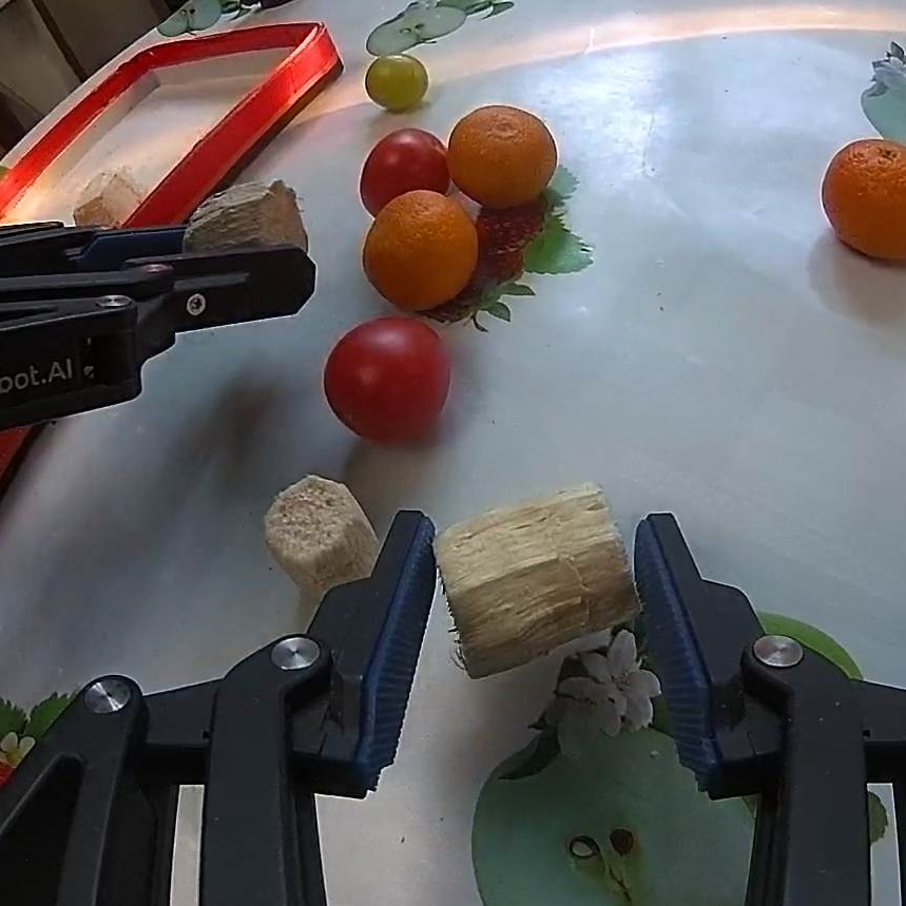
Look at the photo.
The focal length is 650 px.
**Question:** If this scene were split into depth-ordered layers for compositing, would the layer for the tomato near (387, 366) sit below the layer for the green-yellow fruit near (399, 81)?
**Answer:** no

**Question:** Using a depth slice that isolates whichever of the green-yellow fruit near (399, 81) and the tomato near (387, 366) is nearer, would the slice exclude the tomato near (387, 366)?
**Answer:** no

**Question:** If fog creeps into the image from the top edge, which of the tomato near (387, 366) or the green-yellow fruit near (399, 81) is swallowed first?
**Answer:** the green-yellow fruit

